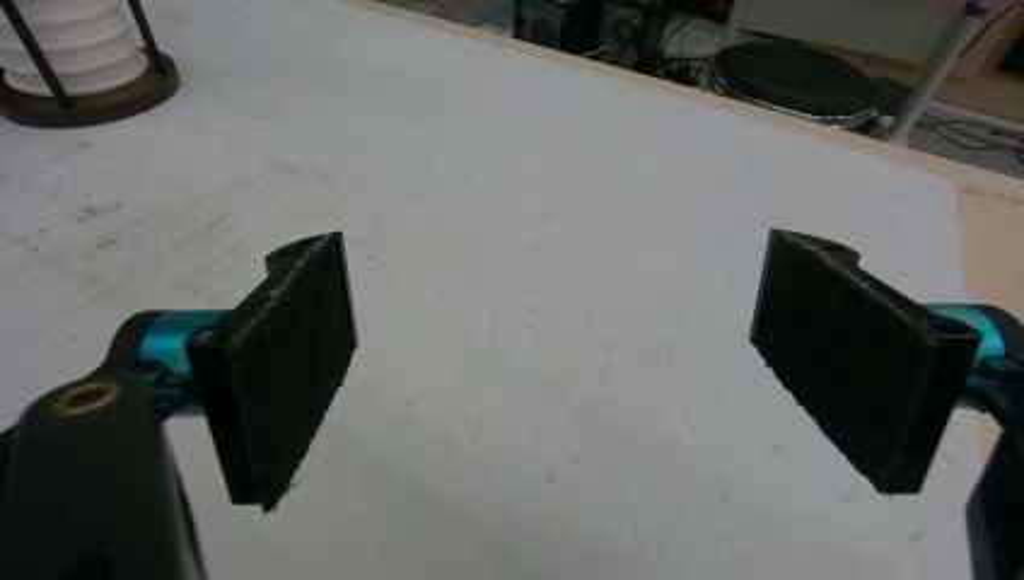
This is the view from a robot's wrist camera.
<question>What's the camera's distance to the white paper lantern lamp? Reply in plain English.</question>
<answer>The camera is 31.4 cm from the white paper lantern lamp.</answer>
